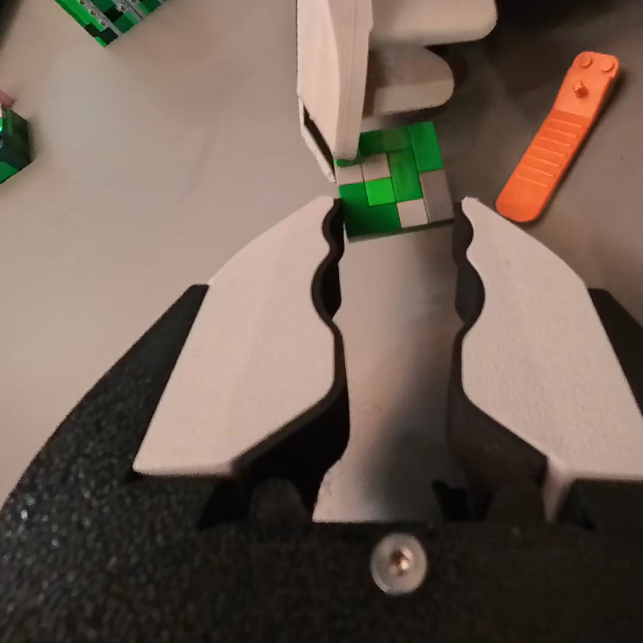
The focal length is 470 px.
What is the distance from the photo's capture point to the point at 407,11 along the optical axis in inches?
4.59

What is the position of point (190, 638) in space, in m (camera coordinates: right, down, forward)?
(-0.011, 0.028, 0.053)

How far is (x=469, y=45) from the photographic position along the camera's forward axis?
0.184 m

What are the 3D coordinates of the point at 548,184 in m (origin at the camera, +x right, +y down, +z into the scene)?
(0.079, -0.048, 0.145)

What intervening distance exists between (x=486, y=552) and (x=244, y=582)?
1.00 inches

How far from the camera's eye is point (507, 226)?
0.104 m

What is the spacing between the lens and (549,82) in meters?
0.161

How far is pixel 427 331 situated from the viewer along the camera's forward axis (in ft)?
0.515

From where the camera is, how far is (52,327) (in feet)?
0.782

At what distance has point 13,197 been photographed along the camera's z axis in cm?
29.3

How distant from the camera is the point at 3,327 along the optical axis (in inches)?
9.98

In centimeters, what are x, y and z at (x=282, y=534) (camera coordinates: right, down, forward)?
(-0.3, 2.2, 5.8)

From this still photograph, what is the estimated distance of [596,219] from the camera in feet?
0.460
